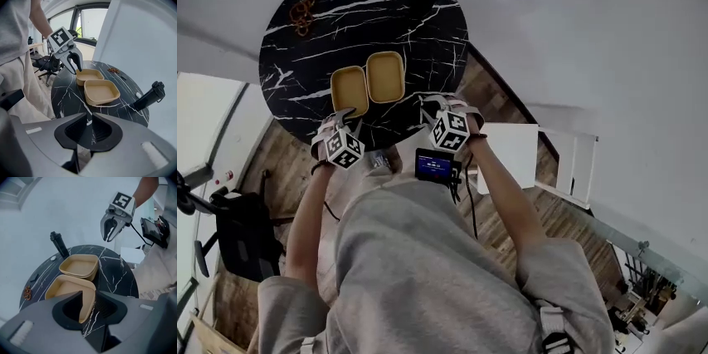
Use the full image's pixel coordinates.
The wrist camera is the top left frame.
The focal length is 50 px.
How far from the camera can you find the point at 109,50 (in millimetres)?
568

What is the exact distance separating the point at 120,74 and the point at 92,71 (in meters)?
0.37

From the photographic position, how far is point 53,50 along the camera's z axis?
13.5cm

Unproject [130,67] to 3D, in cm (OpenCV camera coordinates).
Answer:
(52.0, -26.5, 51.8)

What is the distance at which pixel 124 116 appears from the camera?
215mm

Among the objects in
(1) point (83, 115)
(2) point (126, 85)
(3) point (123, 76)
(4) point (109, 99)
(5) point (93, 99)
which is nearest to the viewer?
(1) point (83, 115)

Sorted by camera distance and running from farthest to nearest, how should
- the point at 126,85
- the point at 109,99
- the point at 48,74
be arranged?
the point at 48,74 → the point at 126,85 → the point at 109,99

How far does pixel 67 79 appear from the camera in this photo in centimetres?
29.6

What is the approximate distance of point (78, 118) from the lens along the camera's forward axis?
0.265ft

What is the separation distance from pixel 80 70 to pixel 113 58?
593 millimetres

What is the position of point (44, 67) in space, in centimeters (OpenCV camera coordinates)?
(-85.7, -39.5, 79.7)

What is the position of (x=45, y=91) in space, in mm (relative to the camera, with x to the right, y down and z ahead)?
(-944, 75, 959)

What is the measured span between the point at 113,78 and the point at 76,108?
383mm

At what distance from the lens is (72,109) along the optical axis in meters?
0.20

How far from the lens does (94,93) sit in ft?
0.85

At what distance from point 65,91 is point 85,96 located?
101 millimetres

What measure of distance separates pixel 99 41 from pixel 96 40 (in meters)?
0.72

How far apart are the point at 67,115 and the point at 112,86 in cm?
25.8

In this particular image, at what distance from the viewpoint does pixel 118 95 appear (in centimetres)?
22.7

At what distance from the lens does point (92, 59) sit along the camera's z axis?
2.414 ft

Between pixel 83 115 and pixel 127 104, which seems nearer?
pixel 83 115

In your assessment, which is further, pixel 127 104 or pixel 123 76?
pixel 123 76

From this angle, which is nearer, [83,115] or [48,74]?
[83,115]
